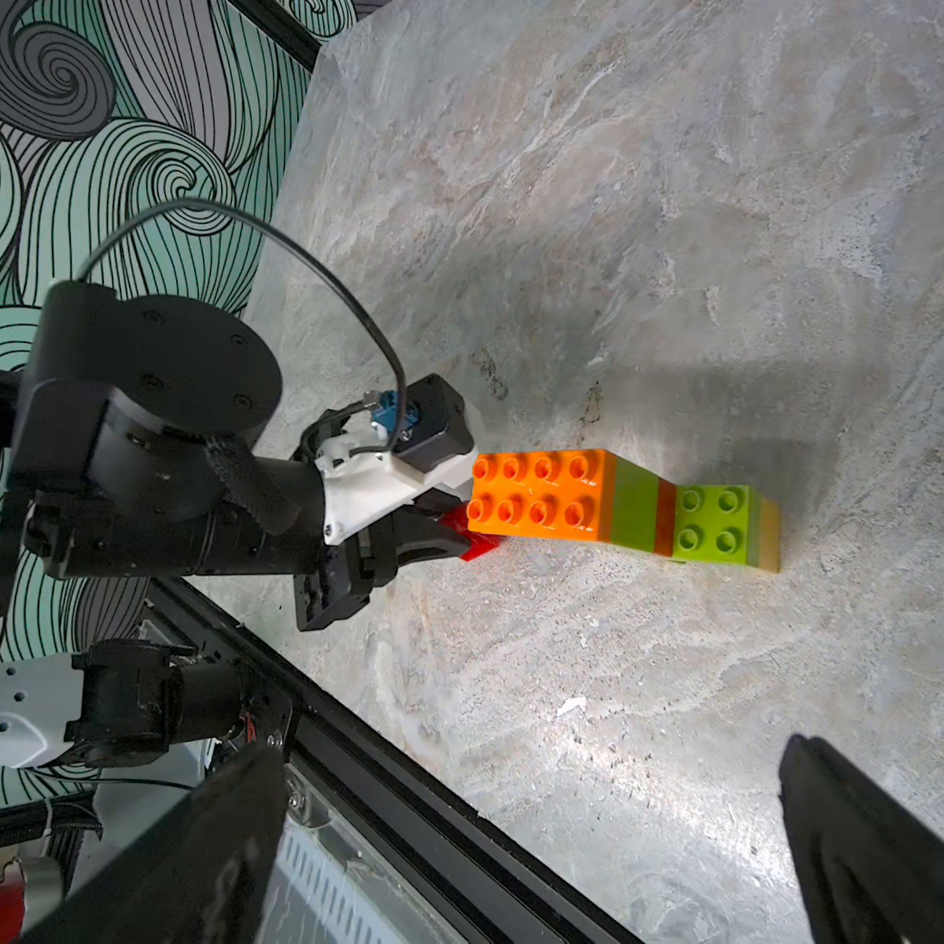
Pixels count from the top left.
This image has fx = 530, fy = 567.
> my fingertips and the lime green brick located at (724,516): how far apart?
0.157m
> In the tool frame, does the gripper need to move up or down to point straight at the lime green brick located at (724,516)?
down
